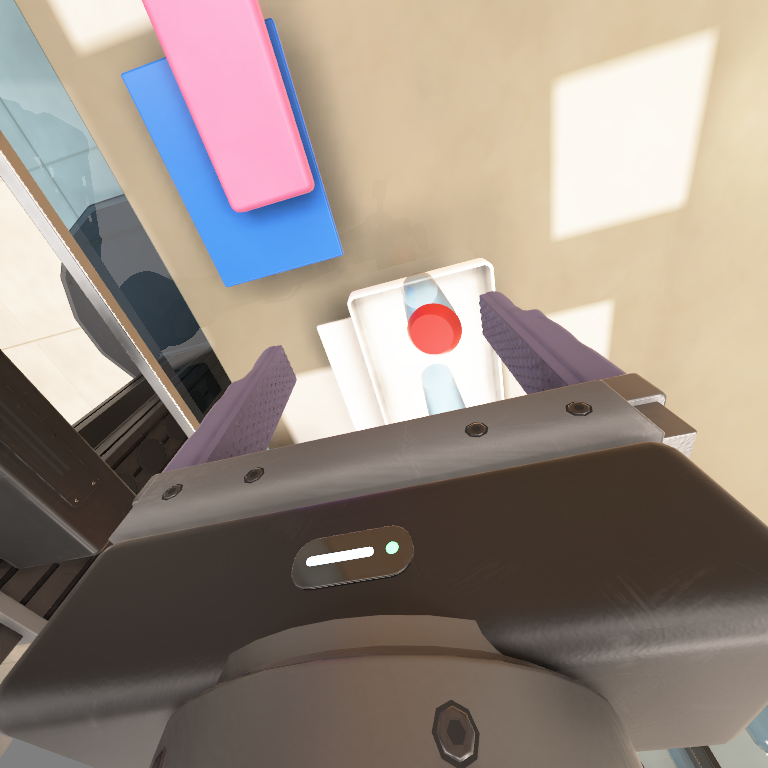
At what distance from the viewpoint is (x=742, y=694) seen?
4.2cm

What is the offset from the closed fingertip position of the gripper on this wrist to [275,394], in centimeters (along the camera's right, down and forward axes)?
(-5.3, 3.0, -2.2)

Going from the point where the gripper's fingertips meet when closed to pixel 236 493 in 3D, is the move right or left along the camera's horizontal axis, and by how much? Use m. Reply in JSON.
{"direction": "left", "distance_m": 0.031}

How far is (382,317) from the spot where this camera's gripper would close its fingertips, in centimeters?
13.8

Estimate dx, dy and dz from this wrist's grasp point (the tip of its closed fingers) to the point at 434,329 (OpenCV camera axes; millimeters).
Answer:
(31, -8, 11)

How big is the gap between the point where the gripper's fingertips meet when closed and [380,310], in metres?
0.14

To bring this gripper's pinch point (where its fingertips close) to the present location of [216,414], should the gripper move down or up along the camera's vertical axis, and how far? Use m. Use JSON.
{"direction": "down", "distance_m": 0.037}

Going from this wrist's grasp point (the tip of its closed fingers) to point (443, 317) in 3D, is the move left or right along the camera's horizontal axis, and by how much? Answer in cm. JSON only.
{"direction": "right", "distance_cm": 3.6}

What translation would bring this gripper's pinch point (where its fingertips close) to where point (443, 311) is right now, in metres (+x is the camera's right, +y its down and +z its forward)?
(0.036, -0.017, 0.007)

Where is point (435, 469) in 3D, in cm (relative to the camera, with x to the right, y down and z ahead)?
(1.0, 1.6, 6.2)

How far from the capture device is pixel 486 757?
2.7 centimetres

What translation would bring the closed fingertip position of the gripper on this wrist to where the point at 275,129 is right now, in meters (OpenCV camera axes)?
(-0.078, -0.161, 0.054)

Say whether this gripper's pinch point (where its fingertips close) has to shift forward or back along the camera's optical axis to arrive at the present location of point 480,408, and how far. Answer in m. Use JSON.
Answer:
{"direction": "back", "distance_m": 0.110}

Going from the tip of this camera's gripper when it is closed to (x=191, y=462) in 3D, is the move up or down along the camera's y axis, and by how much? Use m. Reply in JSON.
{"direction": "down", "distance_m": 0.050}

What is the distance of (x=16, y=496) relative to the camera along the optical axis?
326 mm

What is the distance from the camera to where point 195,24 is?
21.0cm

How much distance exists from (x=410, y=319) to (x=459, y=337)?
1.25 inches

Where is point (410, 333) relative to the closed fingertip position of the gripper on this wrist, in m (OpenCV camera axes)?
(0.017, -0.007, 0.019)

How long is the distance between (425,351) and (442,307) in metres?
0.03

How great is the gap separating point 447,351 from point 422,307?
0.103 ft
